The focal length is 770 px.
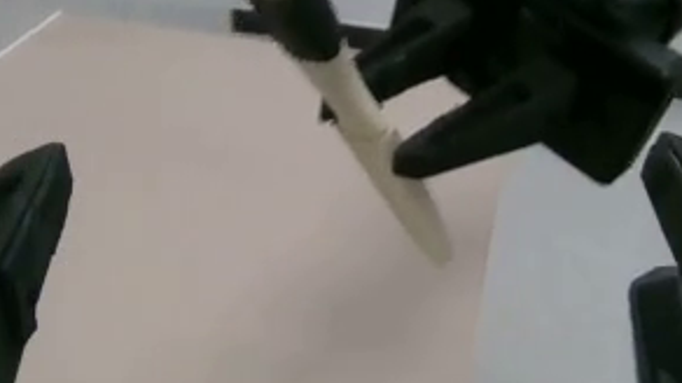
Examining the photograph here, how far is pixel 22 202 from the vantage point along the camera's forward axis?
4.30 inches

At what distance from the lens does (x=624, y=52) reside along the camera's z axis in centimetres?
27.0

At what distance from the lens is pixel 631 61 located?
26.9 centimetres

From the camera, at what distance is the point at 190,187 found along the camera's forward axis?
71.5 centimetres

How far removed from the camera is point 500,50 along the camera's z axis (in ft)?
0.98

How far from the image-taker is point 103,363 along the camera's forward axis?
0.54m

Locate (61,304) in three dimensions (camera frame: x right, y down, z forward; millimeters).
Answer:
(-218, 89, 585)

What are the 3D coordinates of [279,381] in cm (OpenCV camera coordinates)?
(-4.4, 13.5, 53.5)

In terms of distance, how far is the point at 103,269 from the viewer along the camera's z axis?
24.61 inches

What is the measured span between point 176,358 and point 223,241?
0.447 ft

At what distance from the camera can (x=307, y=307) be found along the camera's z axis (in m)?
0.60

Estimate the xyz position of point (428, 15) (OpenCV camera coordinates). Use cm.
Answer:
(3.3, -6.7, 29.6)

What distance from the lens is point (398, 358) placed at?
562 millimetres
